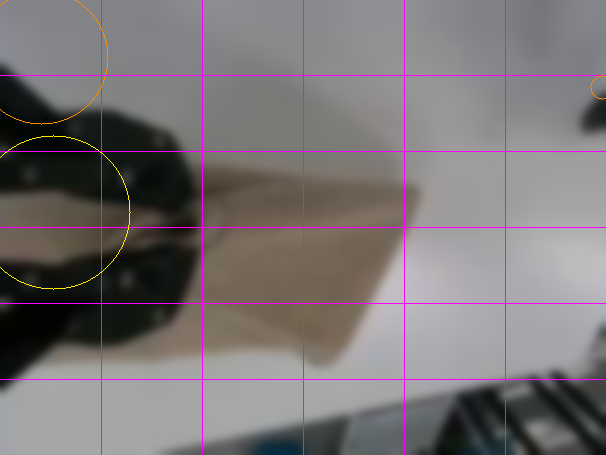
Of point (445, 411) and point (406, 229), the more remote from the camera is point (445, 411).
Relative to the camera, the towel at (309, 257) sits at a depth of 12.4 inches.
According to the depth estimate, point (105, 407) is 14.2 inches from the camera.
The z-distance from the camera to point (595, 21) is 12.3 inches.
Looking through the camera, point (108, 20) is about 9.0 inches away.
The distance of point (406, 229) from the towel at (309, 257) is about 3.1 inches.
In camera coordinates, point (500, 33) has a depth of 11.5 inches.
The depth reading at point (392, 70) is 11.2 inches.
